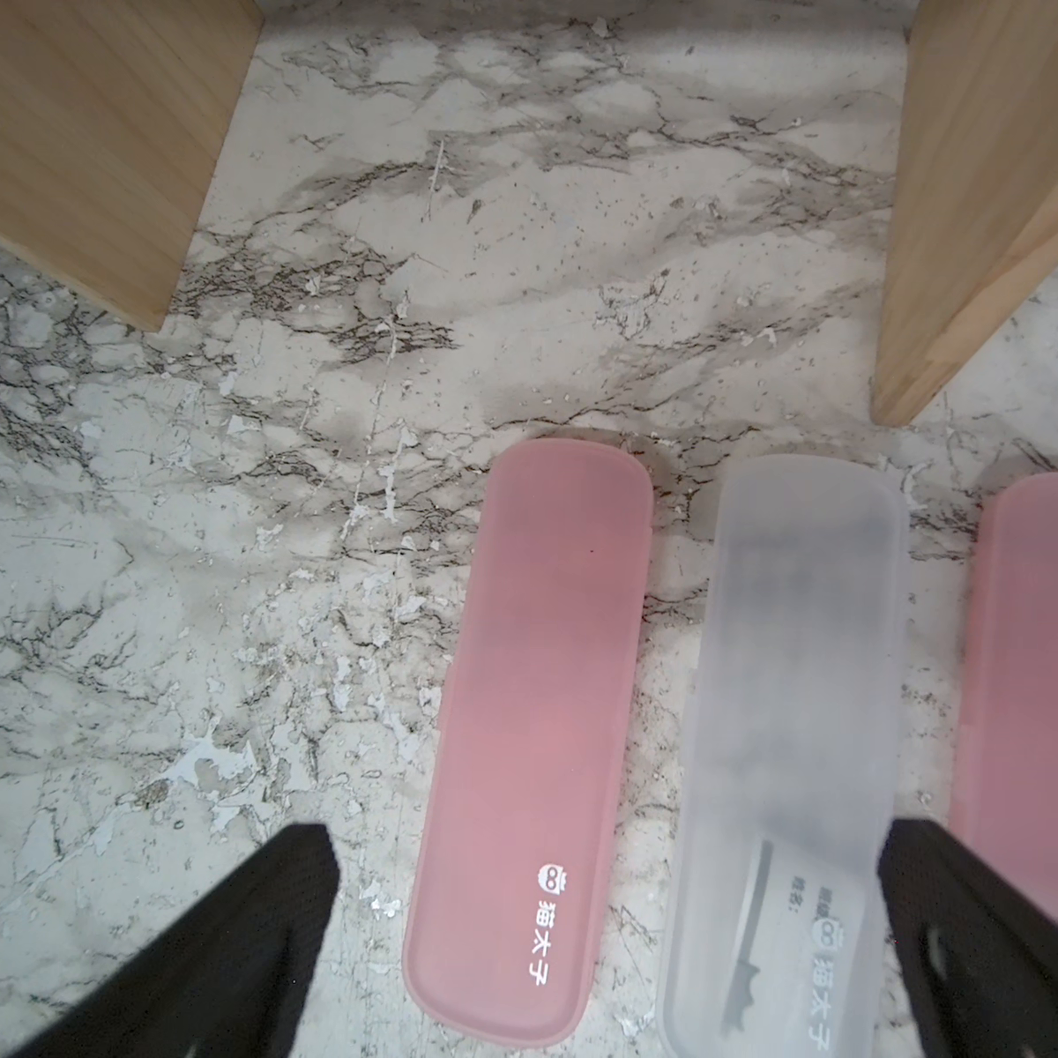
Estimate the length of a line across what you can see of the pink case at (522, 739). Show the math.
Physical size ≈ 7.6 cm
Edges: (441, 727), (623, 755)
Size in the image = √((623 - 441)² + (755 - 727)²) = 184 px
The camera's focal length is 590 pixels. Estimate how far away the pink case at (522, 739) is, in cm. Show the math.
Distance from the camera = focal length · physical size / size in the image = 590 · 7.6 / 184 = 24.4 cm
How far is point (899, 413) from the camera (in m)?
0.244
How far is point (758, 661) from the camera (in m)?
0.246
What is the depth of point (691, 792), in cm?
24.0
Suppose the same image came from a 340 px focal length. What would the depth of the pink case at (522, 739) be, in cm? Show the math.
Distance from the camera = focal length · physical size / size in the image = 340 · 7.6 / 184 = 14.0 cm
